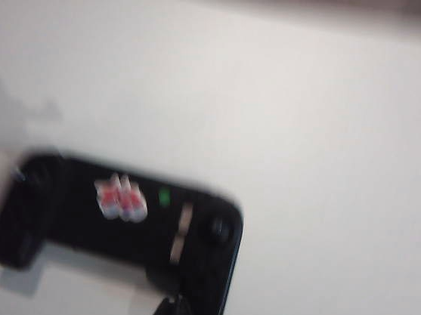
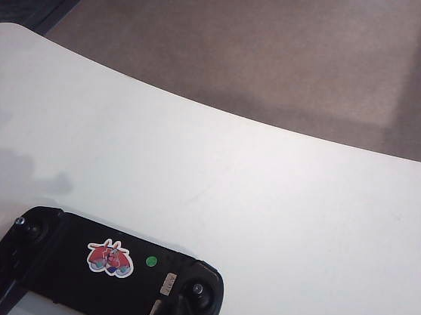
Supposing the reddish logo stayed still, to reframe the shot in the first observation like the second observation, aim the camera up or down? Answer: up
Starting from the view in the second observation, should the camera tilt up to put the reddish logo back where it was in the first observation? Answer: no
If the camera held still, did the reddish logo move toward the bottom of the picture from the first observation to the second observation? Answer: yes
